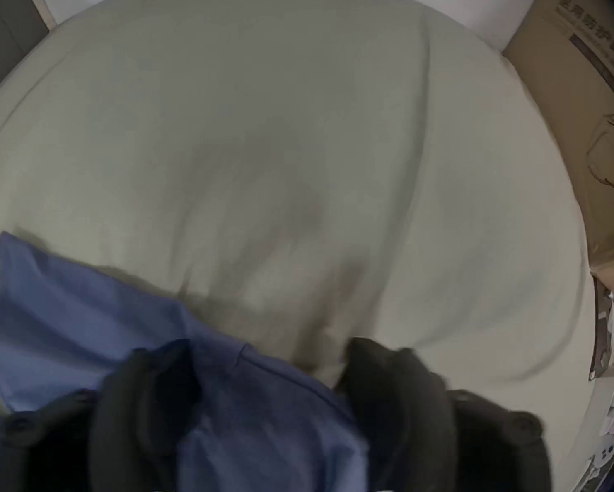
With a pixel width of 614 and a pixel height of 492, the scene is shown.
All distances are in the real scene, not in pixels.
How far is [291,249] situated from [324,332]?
0.135 feet

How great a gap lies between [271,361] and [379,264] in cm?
7.0

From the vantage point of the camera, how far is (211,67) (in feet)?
0.456

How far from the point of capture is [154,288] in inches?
3.80

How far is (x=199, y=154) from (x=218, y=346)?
103 millimetres

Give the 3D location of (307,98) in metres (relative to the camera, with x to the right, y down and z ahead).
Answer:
(0.003, -0.099, 0.139)

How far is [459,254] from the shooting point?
0.126 meters

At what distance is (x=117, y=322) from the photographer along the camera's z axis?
0.320ft

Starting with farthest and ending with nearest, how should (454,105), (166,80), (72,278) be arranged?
(454,105)
(166,80)
(72,278)

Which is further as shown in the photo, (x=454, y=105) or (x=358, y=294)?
(x=454, y=105)

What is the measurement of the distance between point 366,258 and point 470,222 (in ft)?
0.274

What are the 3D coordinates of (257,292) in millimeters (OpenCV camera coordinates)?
(-22, 21, 104)

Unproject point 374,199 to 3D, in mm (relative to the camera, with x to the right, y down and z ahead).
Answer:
(37, -25, 125)

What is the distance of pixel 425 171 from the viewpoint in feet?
0.450

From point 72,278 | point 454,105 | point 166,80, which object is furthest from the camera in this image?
point 454,105

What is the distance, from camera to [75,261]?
90 millimetres

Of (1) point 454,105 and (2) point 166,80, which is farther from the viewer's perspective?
(1) point 454,105

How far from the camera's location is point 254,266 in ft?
0.349

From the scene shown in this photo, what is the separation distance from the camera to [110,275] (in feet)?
0.313

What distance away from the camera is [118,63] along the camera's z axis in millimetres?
134

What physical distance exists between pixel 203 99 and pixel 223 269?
0.386 feet

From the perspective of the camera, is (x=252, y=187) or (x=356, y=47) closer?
(x=252, y=187)

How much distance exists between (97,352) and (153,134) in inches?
5.59
